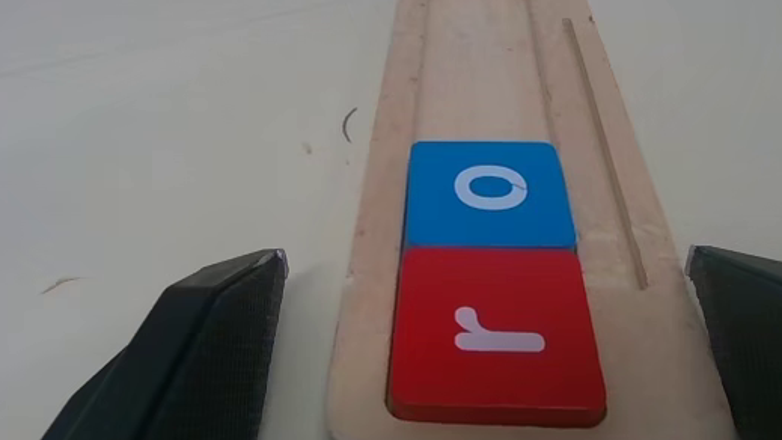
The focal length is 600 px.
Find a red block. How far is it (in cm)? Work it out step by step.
Location: (493, 341)
Opposite edges: (393, 335), (593, 339)
Apparent span = sqrt((593 - 393)**2 + (339 - 335)**2) = 200 px
Physical span ~ 3.2 cm
Distance from the camera = focal length * physical span / apparent span = 600 * 3.2 / 200 = 9.6 cm
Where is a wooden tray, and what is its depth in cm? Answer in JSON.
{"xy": [493, 58], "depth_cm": 16.9}
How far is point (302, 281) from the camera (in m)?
0.112
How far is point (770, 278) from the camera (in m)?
0.081
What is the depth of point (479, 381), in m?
0.089
